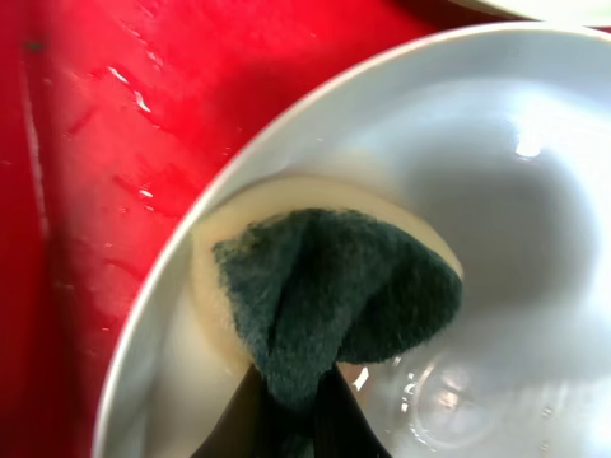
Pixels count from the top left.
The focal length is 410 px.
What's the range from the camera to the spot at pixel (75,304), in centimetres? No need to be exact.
about 9 cm
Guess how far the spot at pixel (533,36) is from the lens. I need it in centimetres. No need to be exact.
about 9 cm
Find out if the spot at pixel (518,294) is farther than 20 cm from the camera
no
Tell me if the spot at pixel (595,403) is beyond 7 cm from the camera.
yes
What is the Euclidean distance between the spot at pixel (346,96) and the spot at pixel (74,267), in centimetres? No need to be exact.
about 7 cm
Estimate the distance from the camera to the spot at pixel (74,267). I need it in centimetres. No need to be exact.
about 8 cm
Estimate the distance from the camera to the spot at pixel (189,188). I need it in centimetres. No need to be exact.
about 9 cm
